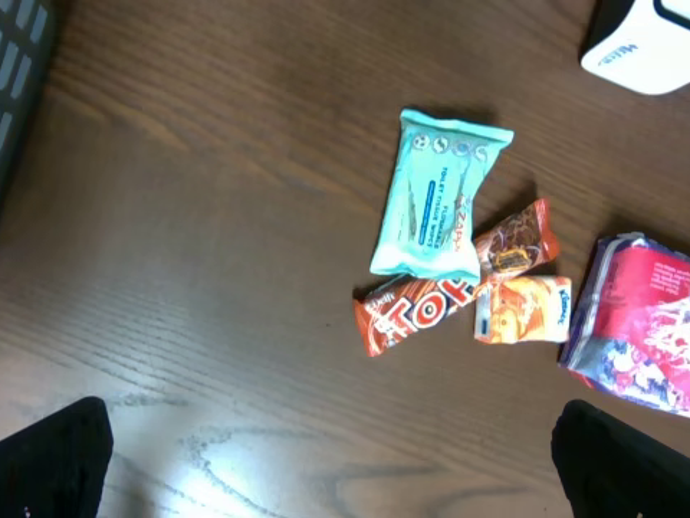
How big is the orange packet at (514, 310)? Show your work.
True size ≈ 7.3 cm
Opposite edges: (476, 310), (569, 310)
Apparent size = 569 - 476 = 93 px
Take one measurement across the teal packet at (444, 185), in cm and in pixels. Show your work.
True size ≈ 12.1 cm
Opposite edges: (426, 278), (457, 121)
Apparent size = sqrt((457 - 426)^2 + (278 - 121)^2) = 160 px
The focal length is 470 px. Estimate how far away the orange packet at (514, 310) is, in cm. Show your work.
Distance = focal length * true size / apparent size = 470 * 7.3 / 93 = 36.9 cm
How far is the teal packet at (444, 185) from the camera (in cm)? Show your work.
Distance = focal length * true size / apparent size = 470 * 12.1 / 160 = 35.5 cm
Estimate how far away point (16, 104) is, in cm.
30.7
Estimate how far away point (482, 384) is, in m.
0.403
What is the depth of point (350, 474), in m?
0.388
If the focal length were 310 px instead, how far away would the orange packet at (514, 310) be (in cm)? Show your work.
Distance = focal length * true size / apparent size = 310 * 7.3 / 93 = 24.3 cm
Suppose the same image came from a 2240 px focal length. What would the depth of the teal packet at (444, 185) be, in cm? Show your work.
Distance = focal length * true size / apparent size = 2240 * 12.1 / 160 = 169.4 cm
